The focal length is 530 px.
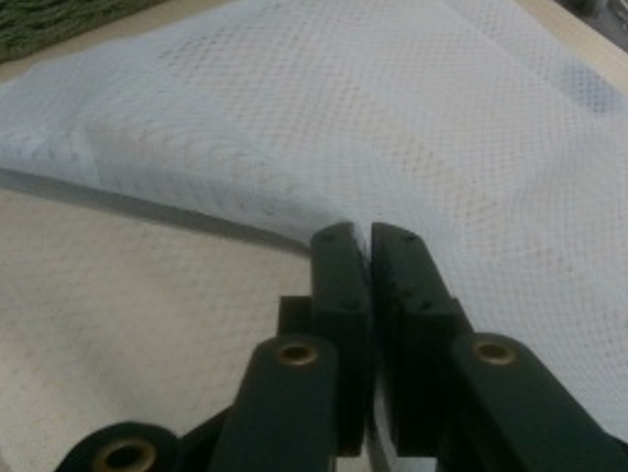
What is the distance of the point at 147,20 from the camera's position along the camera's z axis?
0.986ft

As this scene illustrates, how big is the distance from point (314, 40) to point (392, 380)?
290 mm

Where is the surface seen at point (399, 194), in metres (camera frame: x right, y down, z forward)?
(0.044, -0.021, 0.274)

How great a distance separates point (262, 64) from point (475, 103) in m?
0.136

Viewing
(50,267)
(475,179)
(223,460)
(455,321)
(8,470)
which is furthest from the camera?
(475,179)

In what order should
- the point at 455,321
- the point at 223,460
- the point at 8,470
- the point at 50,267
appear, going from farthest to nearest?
the point at 50,267, the point at 8,470, the point at 455,321, the point at 223,460

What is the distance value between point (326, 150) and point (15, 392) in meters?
0.177

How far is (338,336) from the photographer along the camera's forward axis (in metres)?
0.079

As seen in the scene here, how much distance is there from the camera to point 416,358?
7.7 centimetres

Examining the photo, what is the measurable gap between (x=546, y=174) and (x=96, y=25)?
0.268m

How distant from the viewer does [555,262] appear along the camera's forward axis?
0.904 feet

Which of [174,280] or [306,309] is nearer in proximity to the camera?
[306,309]

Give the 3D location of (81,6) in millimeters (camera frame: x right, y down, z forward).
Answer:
(-118, -117, 267)

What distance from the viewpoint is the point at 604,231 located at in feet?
0.983

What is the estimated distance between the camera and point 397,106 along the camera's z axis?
0.316 meters

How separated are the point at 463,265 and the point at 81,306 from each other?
0.170m

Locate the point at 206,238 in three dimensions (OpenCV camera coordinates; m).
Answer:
(-0.046, 0.001, 0.229)

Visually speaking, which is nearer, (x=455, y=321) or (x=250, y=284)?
(x=455, y=321)

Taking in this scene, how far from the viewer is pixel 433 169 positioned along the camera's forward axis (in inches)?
11.50

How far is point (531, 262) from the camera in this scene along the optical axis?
271mm

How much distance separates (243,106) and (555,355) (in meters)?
0.197

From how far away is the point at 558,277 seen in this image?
0.271m

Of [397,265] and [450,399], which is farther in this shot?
[397,265]
